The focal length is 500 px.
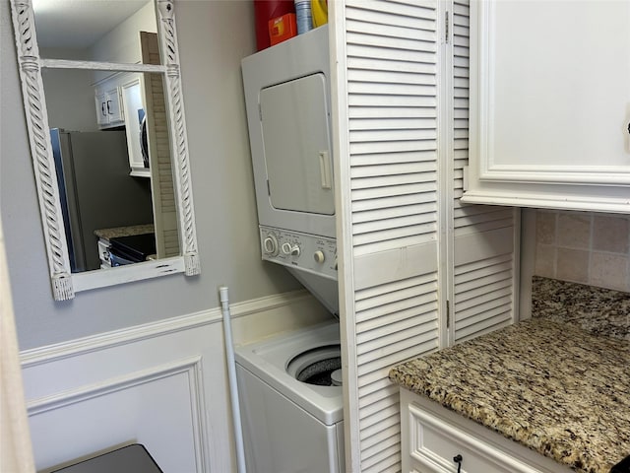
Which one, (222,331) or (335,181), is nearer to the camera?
(335,181)

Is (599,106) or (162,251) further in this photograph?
(162,251)

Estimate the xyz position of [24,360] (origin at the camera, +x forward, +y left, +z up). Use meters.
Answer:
(1.54, 0.89, -0.38)

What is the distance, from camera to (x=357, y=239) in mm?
1320

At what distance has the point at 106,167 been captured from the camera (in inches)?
64.4

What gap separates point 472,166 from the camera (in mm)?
1479

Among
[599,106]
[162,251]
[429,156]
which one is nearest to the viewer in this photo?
[599,106]

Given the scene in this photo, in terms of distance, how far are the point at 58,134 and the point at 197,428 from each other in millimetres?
1129

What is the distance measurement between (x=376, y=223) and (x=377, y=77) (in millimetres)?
379

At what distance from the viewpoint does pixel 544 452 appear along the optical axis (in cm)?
101

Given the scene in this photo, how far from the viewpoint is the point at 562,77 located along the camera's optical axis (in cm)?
123

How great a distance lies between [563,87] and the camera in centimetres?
124

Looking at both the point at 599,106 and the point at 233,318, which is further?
the point at 233,318

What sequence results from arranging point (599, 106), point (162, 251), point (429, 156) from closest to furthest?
1. point (599, 106)
2. point (429, 156)
3. point (162, 251)

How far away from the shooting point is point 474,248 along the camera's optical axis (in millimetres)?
1602

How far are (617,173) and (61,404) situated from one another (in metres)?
1.71

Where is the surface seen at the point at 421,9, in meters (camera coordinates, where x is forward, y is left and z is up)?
(1.37, -0.29, 0.62)

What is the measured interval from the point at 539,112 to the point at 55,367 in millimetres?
1604

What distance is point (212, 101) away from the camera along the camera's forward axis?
1.77 meters

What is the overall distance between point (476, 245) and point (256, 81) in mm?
918

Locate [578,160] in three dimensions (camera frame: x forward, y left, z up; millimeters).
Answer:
(1224, -639, 185)

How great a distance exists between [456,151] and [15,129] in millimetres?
1287

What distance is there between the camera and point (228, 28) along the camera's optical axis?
5.86 ft
